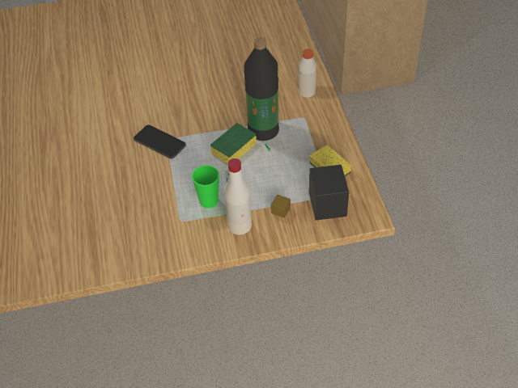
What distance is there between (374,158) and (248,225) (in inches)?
58.78

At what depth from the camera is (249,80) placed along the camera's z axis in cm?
191.5

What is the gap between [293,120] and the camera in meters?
2.115

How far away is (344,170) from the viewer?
1.948 metres

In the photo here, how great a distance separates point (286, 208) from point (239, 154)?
0.770 ft

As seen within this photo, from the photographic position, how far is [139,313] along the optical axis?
2.763 metres

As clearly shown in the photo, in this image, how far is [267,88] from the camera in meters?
1.924

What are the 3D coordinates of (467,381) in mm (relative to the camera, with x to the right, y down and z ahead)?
(711, 639, 2547)

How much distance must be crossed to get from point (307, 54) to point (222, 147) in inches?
14.08

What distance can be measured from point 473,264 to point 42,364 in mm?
1635

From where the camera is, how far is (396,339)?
2659mm

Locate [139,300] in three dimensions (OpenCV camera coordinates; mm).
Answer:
(-448, 399, 2799)

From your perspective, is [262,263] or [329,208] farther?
[262,263]

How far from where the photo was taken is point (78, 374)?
2.610 meters

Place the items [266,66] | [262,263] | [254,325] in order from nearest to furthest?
[266,66] < [254,325] < [262,263]

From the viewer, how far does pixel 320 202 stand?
1827 millimetres

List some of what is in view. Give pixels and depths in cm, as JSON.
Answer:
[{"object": "box", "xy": [329, 191], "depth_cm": 181.2}, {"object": "sponge", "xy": [233, 143], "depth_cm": 201.2}]
